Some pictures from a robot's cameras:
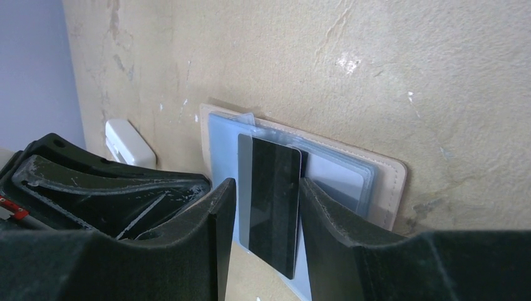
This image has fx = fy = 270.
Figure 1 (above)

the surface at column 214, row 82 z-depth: 0.211 metres
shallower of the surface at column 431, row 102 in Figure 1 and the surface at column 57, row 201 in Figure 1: The surface at column 431, row 102 in Figure 1
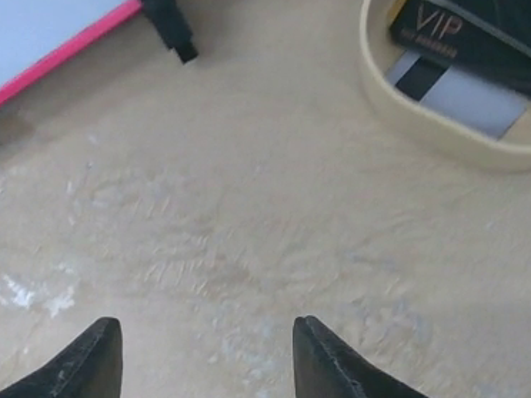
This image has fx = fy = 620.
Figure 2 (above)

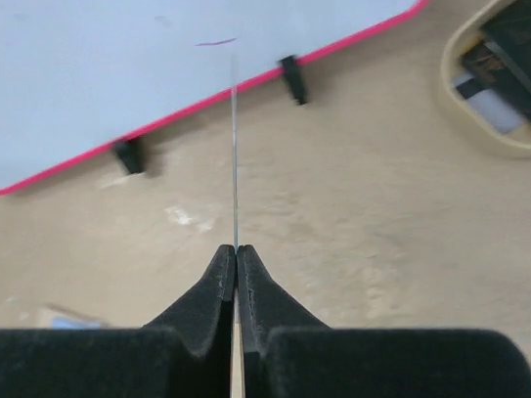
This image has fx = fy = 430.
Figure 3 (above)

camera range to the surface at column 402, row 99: 0.339 metres
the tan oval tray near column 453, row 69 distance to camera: 0.329 metres
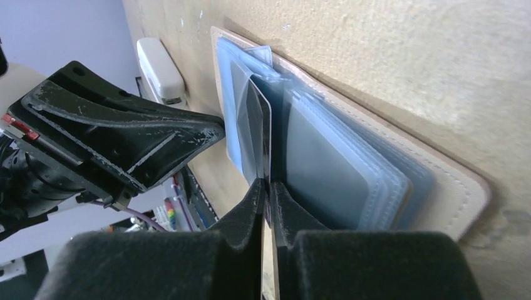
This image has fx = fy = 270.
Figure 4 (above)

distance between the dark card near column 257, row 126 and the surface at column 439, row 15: 0.088 metres
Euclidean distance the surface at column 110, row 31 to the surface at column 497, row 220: 0.721 metres
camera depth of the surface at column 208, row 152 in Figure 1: 0.235 metres
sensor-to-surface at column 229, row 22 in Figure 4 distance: 0.160 metres
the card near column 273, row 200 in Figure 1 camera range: 0.169 metres
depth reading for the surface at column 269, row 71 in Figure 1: 0.167 metres
